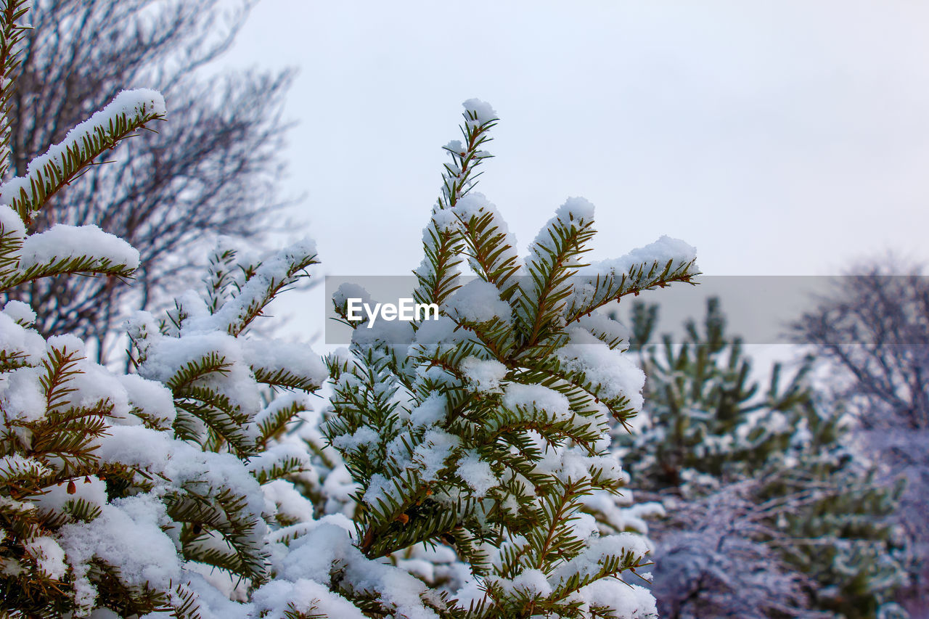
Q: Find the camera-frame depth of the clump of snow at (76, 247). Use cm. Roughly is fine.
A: Roughly 54 cm.
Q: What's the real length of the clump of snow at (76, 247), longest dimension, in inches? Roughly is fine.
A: I make the clump of snow at (76, 247) about 4 in.
